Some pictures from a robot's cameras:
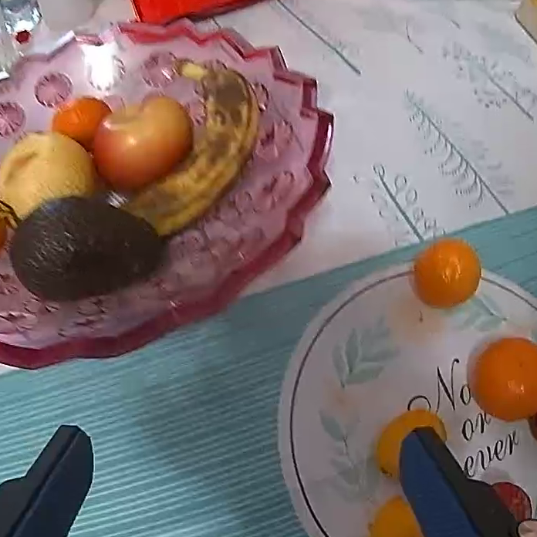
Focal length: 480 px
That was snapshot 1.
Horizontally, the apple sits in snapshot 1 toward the left.
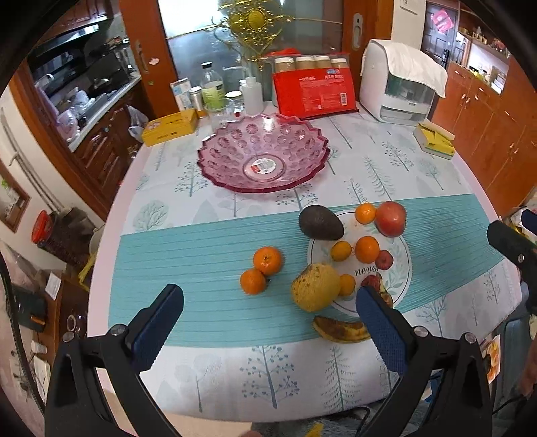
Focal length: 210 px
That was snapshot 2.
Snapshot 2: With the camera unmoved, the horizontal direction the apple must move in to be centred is left.
